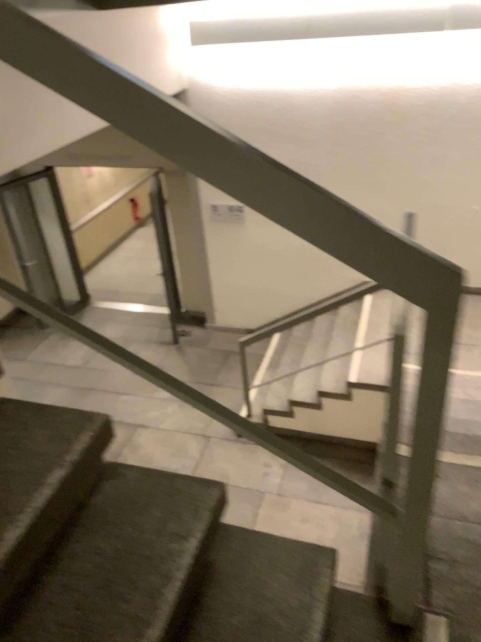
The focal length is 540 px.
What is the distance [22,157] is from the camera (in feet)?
11.4

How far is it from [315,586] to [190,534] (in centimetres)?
32

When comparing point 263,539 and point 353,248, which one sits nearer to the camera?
point 353,248

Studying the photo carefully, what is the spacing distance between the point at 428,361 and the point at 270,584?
0.69 meters

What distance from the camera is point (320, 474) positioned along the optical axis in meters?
1.13

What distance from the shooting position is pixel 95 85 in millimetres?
833

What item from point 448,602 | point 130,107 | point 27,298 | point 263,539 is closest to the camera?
point 130,107

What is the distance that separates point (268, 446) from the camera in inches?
46.2

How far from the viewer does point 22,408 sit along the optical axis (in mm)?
1396

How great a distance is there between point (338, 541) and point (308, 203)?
4056mm

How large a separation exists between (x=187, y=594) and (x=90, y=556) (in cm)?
25

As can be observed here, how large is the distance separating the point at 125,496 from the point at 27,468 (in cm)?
25

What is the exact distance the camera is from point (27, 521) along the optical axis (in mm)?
1078

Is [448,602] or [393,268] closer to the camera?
[393,268]

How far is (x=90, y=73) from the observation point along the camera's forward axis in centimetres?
83

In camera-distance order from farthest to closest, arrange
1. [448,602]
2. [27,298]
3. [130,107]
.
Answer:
1. [448,602]
2. [27,298]
3. [130,107]

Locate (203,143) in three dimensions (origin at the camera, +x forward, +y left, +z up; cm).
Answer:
(83, 6, 26)

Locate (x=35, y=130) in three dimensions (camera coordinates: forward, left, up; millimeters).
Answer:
(3510, 1335, 1198)

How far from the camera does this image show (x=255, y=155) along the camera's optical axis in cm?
82

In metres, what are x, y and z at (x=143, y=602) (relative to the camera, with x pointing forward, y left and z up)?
(1.08, 0.19, -0.58)

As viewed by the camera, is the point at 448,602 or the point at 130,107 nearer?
the point at 130,107

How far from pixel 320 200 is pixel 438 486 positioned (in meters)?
1.46

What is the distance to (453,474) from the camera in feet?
6.35
